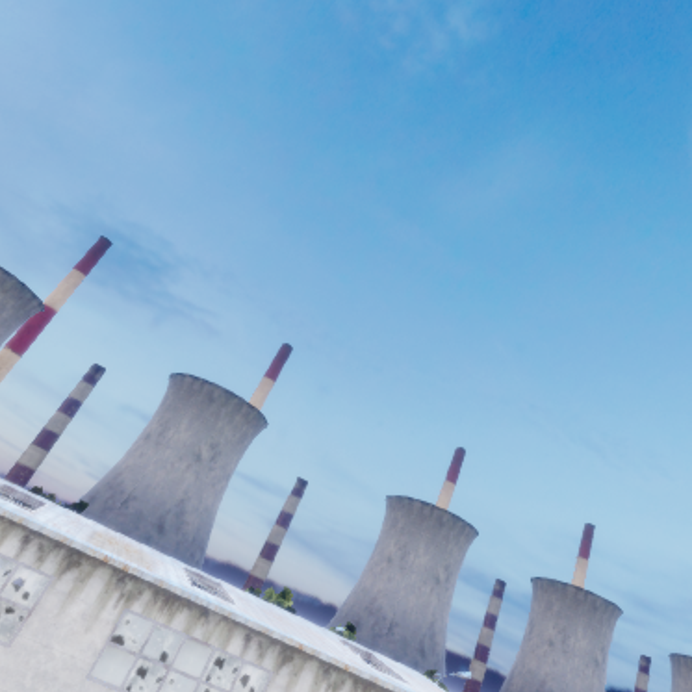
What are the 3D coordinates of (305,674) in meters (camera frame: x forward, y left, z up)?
(22.65, 1.16, -11.56)

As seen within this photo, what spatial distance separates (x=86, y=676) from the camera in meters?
20.6

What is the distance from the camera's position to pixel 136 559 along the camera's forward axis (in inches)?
925

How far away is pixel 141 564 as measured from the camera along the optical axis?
74.7 ft

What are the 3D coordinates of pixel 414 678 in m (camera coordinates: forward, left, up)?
(28.71, -3.51, -15.14)

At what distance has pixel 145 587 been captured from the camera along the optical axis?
21651 mm

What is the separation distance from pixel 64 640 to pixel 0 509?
4546mm

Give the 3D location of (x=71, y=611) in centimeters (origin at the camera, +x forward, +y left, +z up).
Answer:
(2079, 840, -823)

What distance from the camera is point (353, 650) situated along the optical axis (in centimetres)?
2941

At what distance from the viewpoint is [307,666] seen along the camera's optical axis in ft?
74.6

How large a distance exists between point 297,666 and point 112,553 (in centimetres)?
764

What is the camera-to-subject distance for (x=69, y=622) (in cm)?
2071

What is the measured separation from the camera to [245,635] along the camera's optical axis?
22.3 metres

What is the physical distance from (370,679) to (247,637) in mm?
4811

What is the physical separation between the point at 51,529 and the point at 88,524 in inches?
255

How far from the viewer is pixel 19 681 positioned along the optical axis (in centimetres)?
1994
